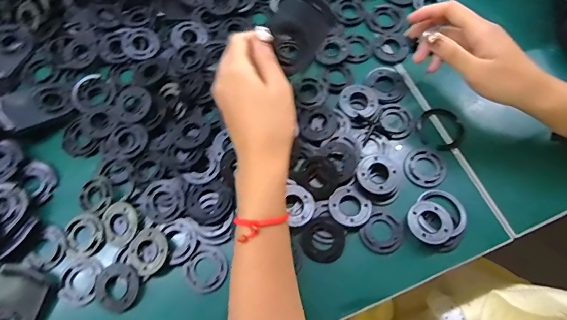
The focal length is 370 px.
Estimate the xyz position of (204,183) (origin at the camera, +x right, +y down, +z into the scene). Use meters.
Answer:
(-0.085, 0.025, 0.401)

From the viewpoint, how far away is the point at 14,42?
48.1cm

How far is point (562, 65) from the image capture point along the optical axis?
0.46 m

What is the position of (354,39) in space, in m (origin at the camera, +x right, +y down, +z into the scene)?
(0.092, -0.157, 0.474)

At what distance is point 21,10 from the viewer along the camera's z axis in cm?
49.6

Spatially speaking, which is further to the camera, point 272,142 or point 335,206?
point 335,206

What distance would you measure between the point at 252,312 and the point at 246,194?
0.10m

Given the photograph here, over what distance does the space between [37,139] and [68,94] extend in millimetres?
65

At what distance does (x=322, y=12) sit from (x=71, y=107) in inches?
12.34

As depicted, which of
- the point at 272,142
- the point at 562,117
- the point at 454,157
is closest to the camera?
the point at 272,142

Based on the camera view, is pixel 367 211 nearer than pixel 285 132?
No

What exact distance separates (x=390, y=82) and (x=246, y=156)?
0.23 meters

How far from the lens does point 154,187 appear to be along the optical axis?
396 mm

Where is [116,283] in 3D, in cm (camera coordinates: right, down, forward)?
(-16.6, 12.1, 37.4)

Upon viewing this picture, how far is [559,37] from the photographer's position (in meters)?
0.46

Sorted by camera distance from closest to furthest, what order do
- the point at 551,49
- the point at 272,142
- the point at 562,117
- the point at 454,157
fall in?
the point at 272,142 → the point at 562,117 → the point at 454,157 → the point at 551,49

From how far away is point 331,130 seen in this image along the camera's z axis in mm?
423

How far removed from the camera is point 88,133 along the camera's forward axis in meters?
0.43

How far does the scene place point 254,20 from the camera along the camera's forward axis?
49.2 cm

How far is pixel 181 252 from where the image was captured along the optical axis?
1.244 ft

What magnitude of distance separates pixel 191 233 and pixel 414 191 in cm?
23.8

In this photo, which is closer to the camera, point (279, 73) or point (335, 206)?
point (279, 73)

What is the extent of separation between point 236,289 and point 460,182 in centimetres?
26.0
